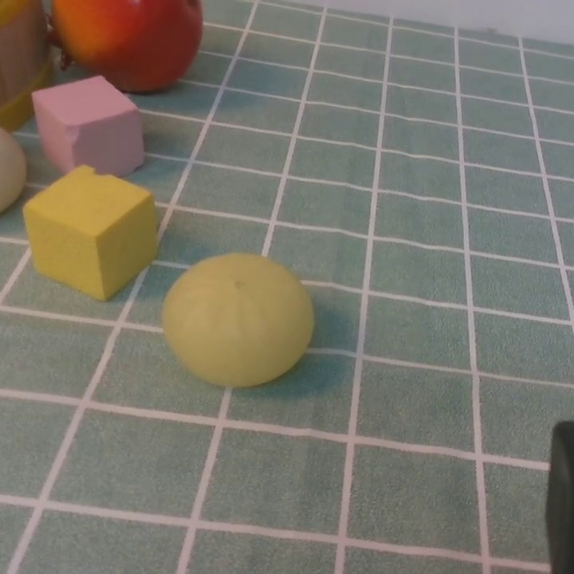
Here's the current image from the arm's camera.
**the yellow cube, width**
About 54mm.

